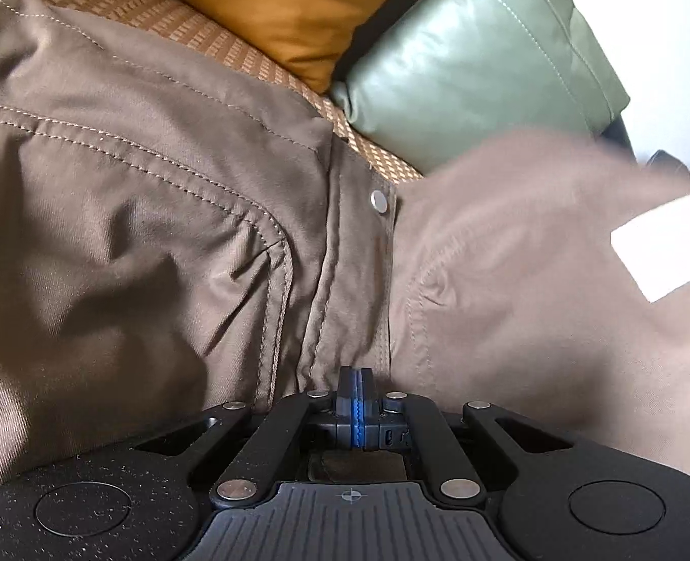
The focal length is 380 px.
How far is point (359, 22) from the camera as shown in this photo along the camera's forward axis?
0.38 meters

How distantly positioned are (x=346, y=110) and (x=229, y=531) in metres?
0.49

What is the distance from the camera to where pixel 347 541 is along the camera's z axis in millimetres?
49

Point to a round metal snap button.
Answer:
(380,201)

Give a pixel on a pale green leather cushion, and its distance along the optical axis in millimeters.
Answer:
(476, 55), 406 millimeters

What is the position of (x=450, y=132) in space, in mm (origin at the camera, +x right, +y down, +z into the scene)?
(144, -204, 479)

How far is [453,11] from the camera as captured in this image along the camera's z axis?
373mm

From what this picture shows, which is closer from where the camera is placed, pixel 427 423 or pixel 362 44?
pixel 427 423

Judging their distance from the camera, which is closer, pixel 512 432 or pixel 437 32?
pixel 512 432

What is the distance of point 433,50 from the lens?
404 millimetres

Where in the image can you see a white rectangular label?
(672, 247)

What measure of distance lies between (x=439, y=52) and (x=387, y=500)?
0.49 m

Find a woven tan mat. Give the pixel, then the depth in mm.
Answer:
[211, 40], 285 mm

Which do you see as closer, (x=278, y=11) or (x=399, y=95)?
(x=278, y=11)

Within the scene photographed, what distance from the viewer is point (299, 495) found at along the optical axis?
0.06 m

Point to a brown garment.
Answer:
(120, 208)

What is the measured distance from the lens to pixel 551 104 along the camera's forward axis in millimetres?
463

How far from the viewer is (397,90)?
0.44 meters

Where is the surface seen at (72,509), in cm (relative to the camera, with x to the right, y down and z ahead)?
(-4.9, 4.1, 4.5)

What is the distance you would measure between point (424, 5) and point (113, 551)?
1.773 ft

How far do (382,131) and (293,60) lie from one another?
154 millimetres

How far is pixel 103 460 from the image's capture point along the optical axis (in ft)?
0.20
